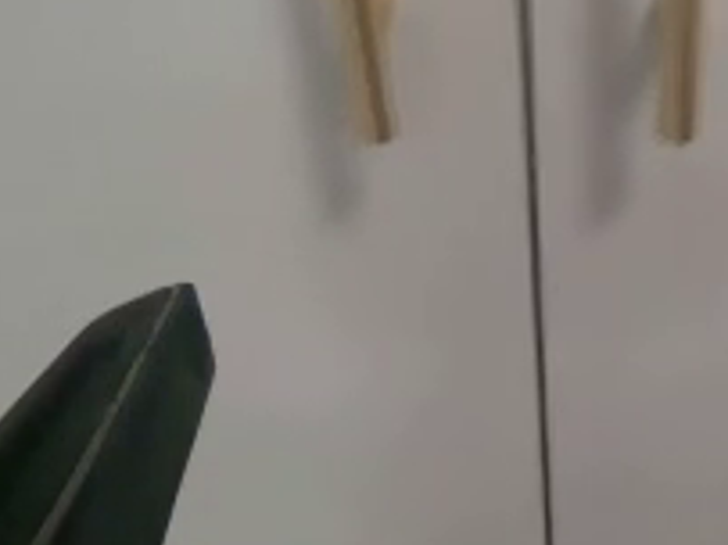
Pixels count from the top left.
Is pixel (683, 16) less than 16 centimeters out from the lens?
a) No b) Yes
Answer:
a) No
Range to pixel (256, 216)?
a) 3.9 centimeters b) 17.3 centimeters c) 36.6 centimeters d) 8.2 centimeters
Answer:
c) 36.6 centimeters
Let me know the depth of pixel (701, 202).
a) 72.1 centimeters b) 34.3 centimeters
Answer:
b) 34.3 centimeters
What's the depth to pixel (5, 206)?
a) 37.2 centimeters b) 81.3 centimeters
Answer:
a) 37.2 centimeters
depth from camera for pixel (371, 249)
a) 63.1 centimeters b) 36.9 centimeters c) 12.6 centimeters d) 21.5 centimeters
Answer:
b) 36.9 centimeters
